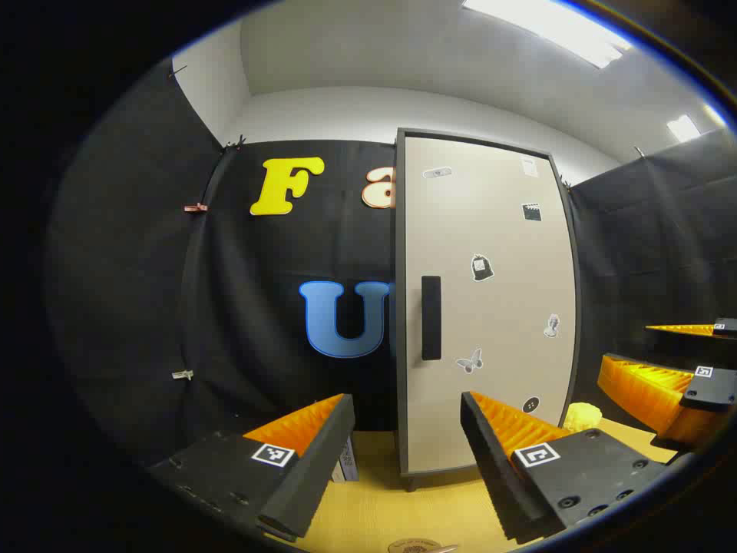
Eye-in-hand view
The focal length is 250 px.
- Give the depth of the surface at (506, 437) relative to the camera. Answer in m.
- The surface at (506, 437) sits about 0.074 m away.
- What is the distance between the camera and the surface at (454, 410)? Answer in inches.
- Somewhere near 14.1 in.
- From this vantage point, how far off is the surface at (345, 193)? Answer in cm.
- The surface at (345, 193) sits about 97.1 cm away.
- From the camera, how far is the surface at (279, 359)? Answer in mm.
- The camera is 802 mm from the surface at (279, 359).
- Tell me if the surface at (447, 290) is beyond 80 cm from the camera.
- No
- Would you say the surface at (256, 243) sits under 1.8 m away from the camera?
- Yes
